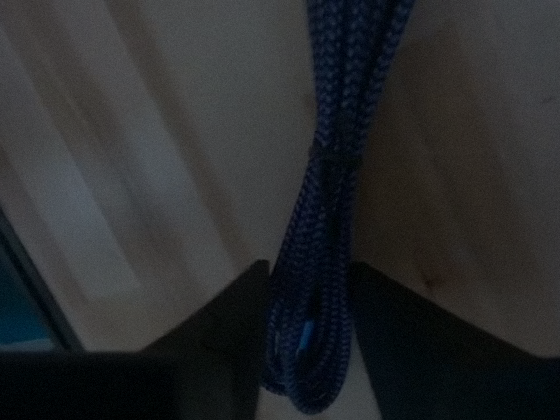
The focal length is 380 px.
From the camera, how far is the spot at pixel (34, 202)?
137 mm
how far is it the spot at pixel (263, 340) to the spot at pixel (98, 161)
76 mm
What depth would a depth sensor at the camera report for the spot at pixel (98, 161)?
117 mm
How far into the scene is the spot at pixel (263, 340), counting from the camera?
86 mm
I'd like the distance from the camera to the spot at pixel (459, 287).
86 mm
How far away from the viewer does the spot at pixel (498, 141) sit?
72 mm
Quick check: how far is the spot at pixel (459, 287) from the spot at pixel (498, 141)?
33 mm
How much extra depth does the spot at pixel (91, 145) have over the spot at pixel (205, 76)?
23 mm
